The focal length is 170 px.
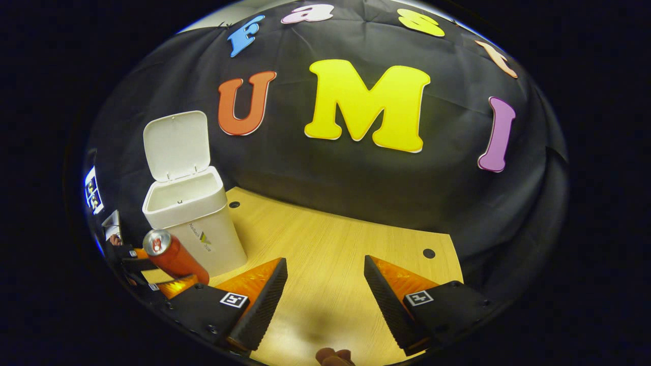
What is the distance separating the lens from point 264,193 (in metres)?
0.72

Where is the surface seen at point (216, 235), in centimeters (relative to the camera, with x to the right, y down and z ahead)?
(-25.4, 12.2, 29.6)

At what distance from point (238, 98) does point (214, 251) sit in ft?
2.15

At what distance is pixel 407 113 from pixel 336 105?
0.21m

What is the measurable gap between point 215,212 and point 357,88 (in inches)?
20.16

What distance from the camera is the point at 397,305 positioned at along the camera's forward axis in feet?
0.21

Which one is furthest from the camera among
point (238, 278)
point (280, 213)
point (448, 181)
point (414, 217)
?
point (280, 213)

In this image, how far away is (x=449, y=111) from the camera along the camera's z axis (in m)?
0.33

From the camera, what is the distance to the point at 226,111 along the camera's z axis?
1.807 ft

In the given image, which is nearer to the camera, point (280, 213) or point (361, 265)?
point (361, 265)

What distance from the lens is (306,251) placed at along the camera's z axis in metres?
0.48

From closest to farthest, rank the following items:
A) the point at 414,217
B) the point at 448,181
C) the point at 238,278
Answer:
the point at 238,278 < the point at 448,181 < the point at 414,217

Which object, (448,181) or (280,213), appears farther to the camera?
(280,213)

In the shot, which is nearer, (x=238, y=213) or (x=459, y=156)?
(x=459, y=156)

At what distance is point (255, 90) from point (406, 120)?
0.56 metres

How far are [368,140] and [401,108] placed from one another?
15.2cm

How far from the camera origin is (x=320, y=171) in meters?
0.56

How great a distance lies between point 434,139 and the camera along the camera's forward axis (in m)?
0.39

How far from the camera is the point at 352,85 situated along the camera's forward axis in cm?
38.9

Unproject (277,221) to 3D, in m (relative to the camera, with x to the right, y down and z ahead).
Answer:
(-0.196, 0.145, 0.602)

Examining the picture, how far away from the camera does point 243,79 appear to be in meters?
0.47

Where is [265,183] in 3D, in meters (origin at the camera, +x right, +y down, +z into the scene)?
(-0.268, -0.023, 0.668)

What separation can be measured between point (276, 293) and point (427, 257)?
57.3 cm
